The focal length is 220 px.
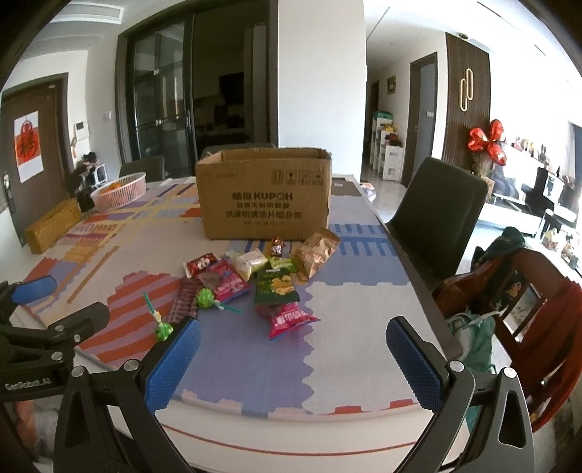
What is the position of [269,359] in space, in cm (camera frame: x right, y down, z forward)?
(-2.6, 11.5, 21.6)

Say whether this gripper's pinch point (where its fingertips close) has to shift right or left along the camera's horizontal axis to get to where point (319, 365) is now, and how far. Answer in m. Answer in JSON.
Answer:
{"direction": "right", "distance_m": 0.025}

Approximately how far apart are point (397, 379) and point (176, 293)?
308 mm

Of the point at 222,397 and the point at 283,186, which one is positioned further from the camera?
the point at 283,186

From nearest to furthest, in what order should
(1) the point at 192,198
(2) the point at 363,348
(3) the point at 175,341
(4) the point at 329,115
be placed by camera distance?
1. (3) the point at 175,341
2. (2) the point at 363,348
3. (1) the point at 192,198
4. (4) the point at 329,115

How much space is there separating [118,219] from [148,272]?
37.0cm

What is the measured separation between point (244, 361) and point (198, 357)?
0.174ft

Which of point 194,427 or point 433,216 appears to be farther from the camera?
point 433,216

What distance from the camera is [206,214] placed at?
1.259ft

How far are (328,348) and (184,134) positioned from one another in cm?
195.4

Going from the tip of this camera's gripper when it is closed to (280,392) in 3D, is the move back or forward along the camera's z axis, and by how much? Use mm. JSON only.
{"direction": "forward", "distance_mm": 52}

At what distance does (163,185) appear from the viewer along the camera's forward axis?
0.796 m

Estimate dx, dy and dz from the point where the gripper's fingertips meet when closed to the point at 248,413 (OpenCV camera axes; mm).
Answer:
(-43, 111, 33)

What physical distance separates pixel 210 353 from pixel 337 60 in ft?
5.478

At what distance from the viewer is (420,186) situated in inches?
29.81

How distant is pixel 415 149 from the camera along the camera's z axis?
296.8 centimetres

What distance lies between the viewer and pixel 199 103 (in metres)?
2.475

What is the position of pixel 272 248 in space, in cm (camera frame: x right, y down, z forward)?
(-3.5, -0.4, 36.4)

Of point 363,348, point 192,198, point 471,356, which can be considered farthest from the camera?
point 192,198

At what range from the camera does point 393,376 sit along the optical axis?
18.9 cm

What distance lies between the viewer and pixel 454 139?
5.909 feet

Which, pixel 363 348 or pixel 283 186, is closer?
pixel 363 348

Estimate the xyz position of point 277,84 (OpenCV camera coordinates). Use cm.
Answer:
(-11.4, -111.3, 120.6)

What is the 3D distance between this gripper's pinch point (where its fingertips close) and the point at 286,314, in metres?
0.109

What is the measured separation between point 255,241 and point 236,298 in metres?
0.147

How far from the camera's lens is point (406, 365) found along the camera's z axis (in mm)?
79

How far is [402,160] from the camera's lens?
3144mm
